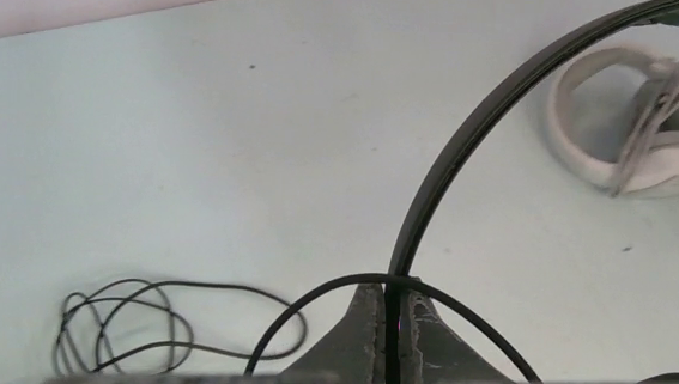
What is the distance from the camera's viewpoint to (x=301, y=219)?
512 mm

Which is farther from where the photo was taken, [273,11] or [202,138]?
[273,11]

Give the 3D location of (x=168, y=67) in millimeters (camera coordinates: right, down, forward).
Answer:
(-180, -132, 585)

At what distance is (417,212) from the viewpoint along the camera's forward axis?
130 mm

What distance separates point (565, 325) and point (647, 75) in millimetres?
313

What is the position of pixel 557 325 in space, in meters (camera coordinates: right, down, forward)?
(0.214, 0.132, 0.477)

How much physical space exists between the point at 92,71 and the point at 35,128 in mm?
83

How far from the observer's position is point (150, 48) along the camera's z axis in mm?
594

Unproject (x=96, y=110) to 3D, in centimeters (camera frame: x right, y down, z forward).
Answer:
(-24.0, -8.0, 55.3)

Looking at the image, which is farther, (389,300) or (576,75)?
(576,75)

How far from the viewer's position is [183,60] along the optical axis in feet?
1.935

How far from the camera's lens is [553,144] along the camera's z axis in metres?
0.575

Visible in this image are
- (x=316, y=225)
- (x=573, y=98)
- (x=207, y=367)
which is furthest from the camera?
(x=573, y=98)

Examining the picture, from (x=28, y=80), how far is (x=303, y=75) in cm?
27.3

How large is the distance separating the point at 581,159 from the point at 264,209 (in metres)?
0.332

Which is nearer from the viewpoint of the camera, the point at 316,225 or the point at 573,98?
the point at 316,225

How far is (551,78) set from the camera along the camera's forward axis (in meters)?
0.617

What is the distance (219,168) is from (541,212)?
0.339 metres

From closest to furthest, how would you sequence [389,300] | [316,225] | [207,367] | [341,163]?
[389,300] → [207,367] → [316,225] → [341,163]

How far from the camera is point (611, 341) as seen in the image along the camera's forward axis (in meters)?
0.473

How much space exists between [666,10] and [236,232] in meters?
0.431

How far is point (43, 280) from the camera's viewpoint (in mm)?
470

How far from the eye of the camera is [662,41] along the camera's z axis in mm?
670
